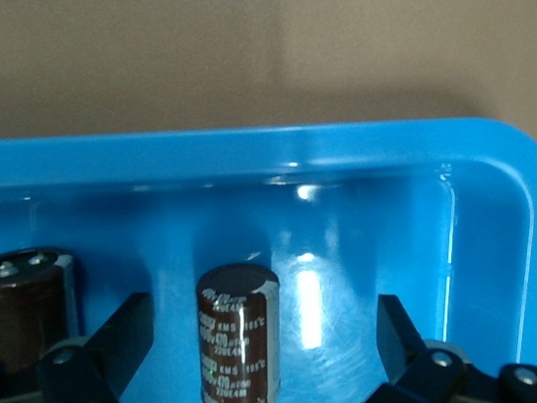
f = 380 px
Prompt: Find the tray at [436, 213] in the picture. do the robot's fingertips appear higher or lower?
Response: Lower.

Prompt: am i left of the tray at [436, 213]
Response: Yes.

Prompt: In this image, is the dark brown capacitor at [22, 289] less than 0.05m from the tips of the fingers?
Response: No.

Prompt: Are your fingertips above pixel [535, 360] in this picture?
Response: Yes.

